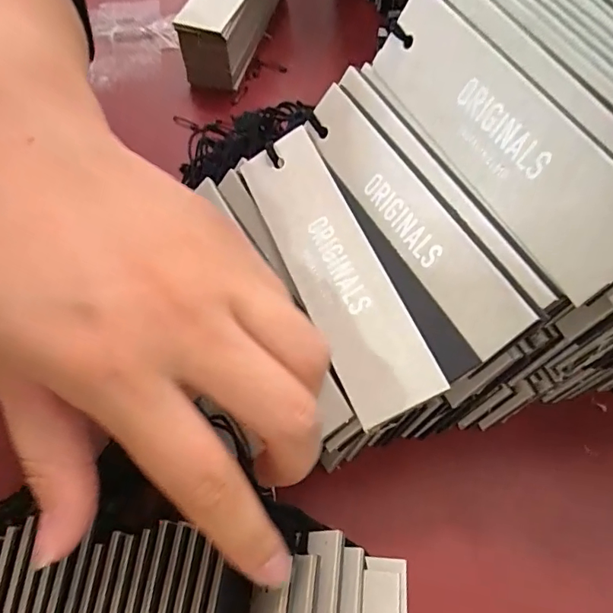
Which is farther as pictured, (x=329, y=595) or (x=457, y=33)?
(x=457, y=33)

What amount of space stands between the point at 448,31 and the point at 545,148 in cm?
5.9

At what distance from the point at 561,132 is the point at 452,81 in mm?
46

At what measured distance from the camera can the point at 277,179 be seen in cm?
21.1

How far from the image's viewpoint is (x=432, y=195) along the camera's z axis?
17.8cm

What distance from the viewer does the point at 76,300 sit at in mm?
120

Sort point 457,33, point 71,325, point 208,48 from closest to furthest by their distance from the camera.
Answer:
1. point 71,325
2. point 457,33
3. point 208,48

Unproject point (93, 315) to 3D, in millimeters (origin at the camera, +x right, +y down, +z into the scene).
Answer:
(-52, 3, 120)

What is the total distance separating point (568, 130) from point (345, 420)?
11.1cm

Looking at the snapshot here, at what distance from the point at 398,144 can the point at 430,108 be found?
0.016 meters

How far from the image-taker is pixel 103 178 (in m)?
0.138

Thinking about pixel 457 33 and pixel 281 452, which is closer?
pixel 281 452

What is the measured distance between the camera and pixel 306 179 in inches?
8.14

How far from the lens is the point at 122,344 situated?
0.119m

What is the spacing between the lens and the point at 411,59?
196 millimetres

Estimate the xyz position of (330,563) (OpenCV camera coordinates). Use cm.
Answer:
(0.8, 8.9, 15.6)

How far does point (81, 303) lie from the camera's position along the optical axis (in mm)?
120

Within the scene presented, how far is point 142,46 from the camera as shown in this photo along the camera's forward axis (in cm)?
37.8

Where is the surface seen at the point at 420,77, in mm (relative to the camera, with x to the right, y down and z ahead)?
(42, -82, 192)

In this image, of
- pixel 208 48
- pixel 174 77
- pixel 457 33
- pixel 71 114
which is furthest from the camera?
pixel 174 77

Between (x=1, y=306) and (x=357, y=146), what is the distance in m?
0.138

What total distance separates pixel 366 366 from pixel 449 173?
74 millimetres

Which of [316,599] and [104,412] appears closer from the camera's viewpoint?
[104,412]
